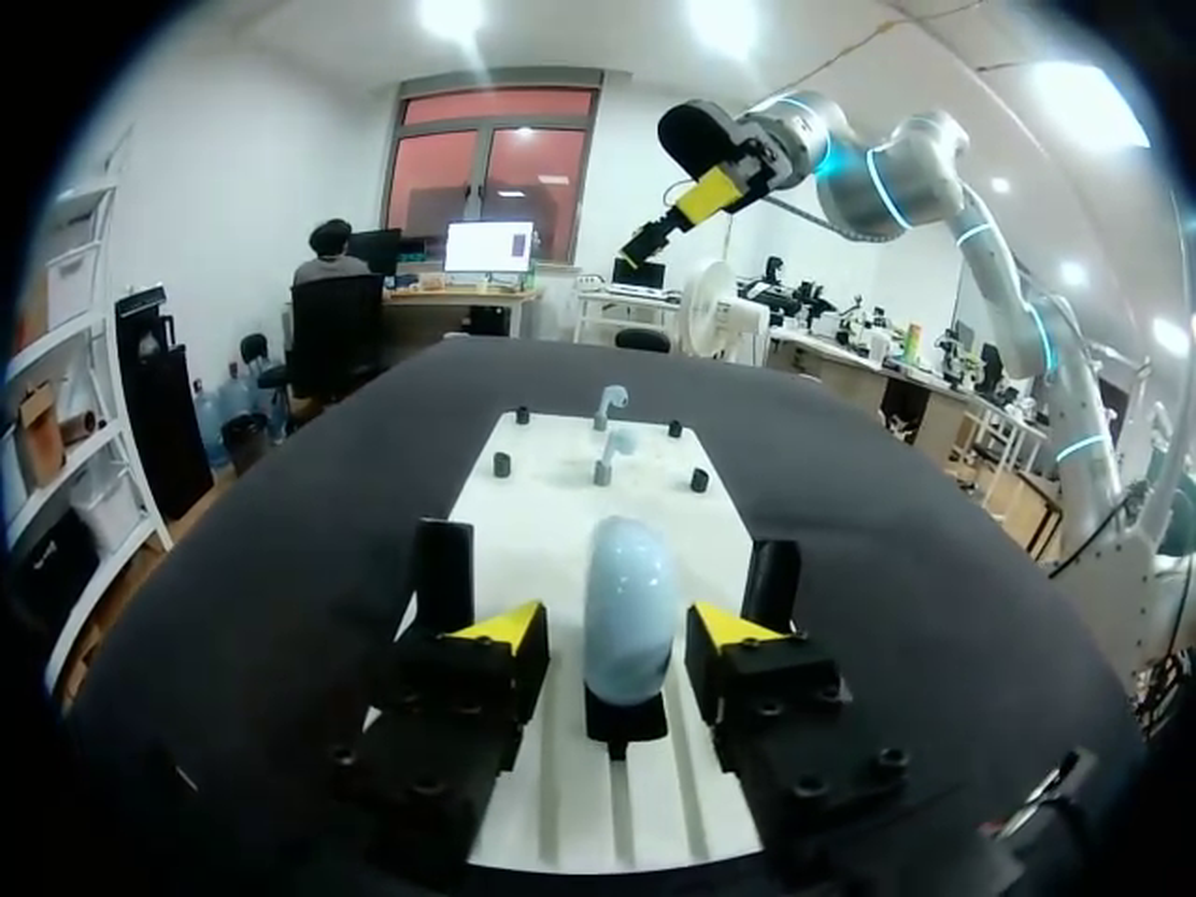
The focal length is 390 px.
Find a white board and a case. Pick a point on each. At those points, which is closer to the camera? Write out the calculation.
White board: at (563, 514), depth ≈ 20.0 cm
Case: at (630, 606), depth ≈ 8.6 cm
Compare the depths: 8.6 < 20.0
Closer: case
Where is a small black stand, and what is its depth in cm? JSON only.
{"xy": [626, 718], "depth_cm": 8.2}
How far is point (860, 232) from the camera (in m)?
0.321
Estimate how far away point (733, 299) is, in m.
1.125
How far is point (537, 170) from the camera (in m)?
2.248
